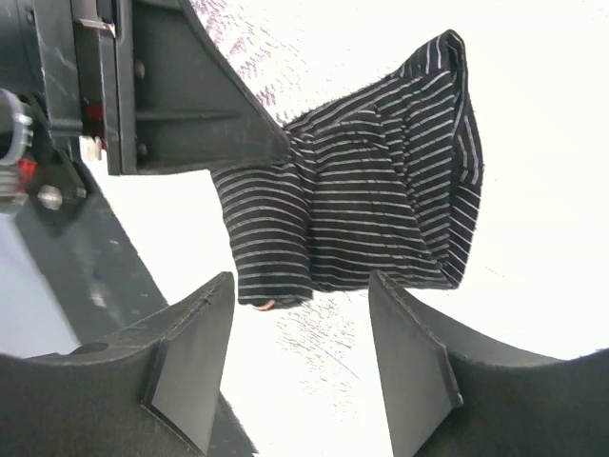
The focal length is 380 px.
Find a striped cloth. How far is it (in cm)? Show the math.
Location: (377, 189)
Edges: (219, 198), (480, 154)
Size in the image = sqrt((480 - 219)**2 + (198 - 154)**2) = 265 px
Actual size ~ 12.8 cm
Depth = focal length * actual size / size in the image = 380 * 12.8 / 265 = 18.4 cm
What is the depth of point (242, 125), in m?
0.164
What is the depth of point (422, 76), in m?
0.169
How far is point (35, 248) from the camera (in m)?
0.341
